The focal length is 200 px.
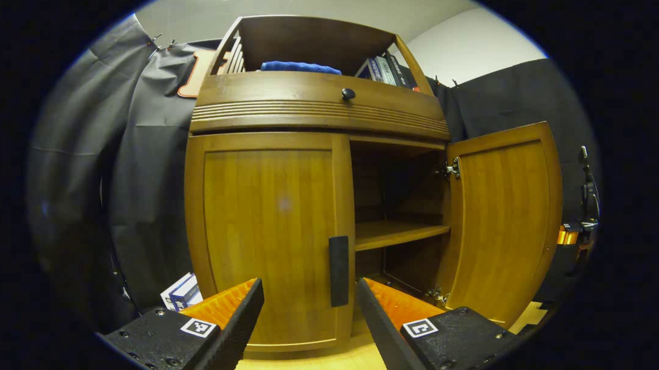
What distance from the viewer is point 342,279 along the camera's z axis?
0.266 meters

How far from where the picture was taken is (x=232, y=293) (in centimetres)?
10.5

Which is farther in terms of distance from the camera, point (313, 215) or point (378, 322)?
point (313, 215)

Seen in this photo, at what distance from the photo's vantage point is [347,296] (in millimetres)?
267

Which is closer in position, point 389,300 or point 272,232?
point 389,300

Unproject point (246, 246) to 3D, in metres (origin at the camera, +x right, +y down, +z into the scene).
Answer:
(-0.120, 0.102, 0.253)

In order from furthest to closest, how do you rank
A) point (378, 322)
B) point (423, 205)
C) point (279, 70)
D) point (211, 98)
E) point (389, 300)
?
point (423, 205), point (279, 70), point (211, 98), point (389, 300), point (378, 322)

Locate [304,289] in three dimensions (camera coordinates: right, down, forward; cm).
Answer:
(-3.7, 19.1, 27.0)

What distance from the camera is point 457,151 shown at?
36.7 centimetres

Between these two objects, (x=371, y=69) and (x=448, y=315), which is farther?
(x=371, y=69)

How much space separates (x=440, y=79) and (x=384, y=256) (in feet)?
5.420

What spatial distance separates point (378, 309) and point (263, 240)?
212mm

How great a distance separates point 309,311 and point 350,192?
246 millimetres

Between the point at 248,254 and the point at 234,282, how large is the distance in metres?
0.063

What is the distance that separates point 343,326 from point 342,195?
0.291 meters

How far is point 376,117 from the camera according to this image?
1.124 ft

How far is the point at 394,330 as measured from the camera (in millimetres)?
67

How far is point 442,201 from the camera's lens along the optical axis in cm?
43.0

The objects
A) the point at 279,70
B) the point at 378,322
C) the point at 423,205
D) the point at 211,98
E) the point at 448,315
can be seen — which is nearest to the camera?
the point at 448,315

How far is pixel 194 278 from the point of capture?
29.6cm

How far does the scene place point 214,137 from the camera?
0.253 meters

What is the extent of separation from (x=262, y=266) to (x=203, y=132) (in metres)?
0.259

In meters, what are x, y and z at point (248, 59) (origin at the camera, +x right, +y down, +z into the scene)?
(-0.321, -0.614, 0.602)
